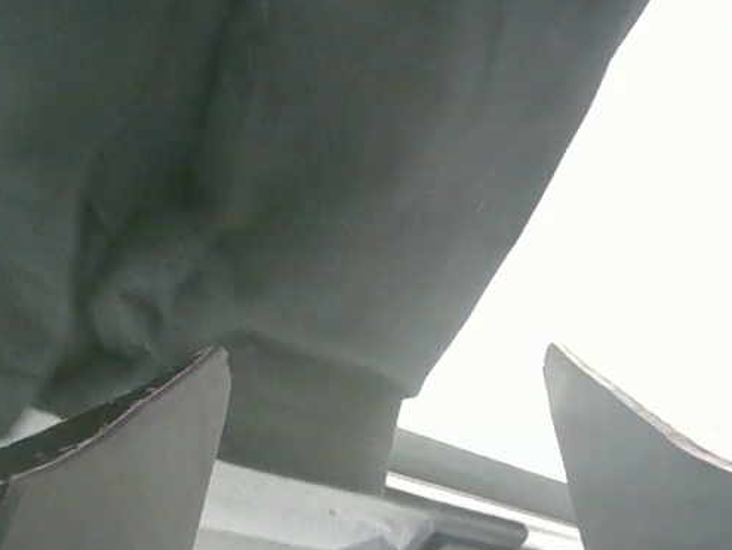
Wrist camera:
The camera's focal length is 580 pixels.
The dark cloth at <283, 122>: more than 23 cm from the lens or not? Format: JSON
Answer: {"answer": false}
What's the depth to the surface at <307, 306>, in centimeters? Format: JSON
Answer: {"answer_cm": 19.5}
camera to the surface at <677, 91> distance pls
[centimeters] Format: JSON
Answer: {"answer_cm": 22.3}
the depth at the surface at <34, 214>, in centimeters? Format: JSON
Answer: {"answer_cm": 17.2}
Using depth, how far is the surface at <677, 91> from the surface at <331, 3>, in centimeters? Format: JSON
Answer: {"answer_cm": 14.6}
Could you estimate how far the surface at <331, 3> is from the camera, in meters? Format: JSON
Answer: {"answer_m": 0.162}
